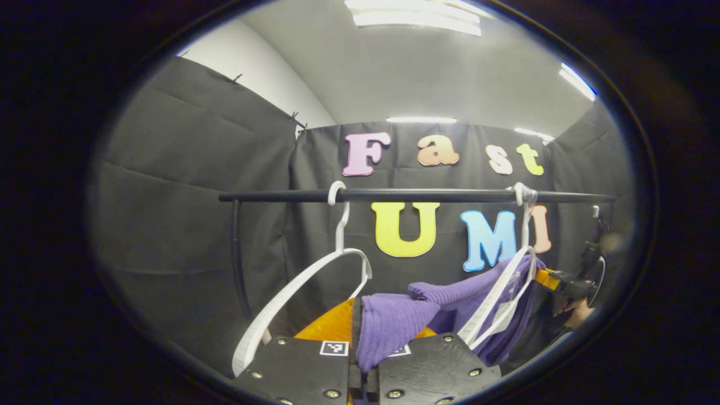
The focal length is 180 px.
Depth to pixel (x=459, y=152), please.
A. 1.65 m
B. 0.91 m
Answer: B. 0.91 m
Along the viewing direction, how far away is pixel (x=462, y=89)?
A. 0.79 m
B. 0.21 m
C. 1.53 m
D. 0.40 m
Answer: C. 1.53 m
Straight-line distance, pixel (x=382, y=78) to pixel (x=459, y=152)?
A. 0.62 m
B. 1.03 m
C. 1.72 m
D. 2.87 m
Answer: C. 1.72 m
Say the depth of pixel (x=418, y=216).
A. 0.85 m
B. 0.55 m
Answer: A. 0.85 m
